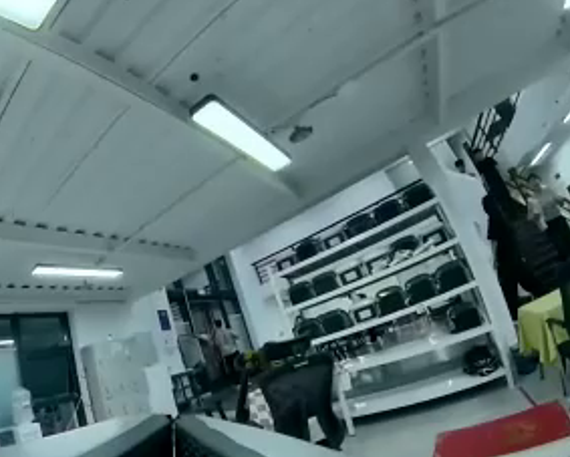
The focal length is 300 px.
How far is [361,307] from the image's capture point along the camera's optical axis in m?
3.355

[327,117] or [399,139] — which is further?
[399,139]

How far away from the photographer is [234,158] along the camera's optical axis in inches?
105.03

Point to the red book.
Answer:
(508, 441)

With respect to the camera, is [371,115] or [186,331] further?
[186,331]

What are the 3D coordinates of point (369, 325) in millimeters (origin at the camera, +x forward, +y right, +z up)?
(3219, 917, -980)

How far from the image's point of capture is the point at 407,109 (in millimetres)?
3519

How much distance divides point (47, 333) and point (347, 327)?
444.0cm

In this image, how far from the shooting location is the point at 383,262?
329.1 centimetres

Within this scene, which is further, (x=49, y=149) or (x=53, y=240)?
(x=53, y=240)

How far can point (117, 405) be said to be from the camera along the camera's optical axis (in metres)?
3.603

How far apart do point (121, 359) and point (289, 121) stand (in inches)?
166.38

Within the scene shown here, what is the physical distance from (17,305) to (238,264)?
462.1 centimetres

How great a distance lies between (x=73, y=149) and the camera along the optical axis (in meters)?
1.949

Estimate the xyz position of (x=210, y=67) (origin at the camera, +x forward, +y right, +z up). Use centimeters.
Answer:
(196.6, -44.6, 111.8)

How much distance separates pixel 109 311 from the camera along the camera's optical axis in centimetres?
454.5

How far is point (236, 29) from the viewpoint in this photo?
5.904 feet

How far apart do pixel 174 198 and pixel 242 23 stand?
6.542 feet
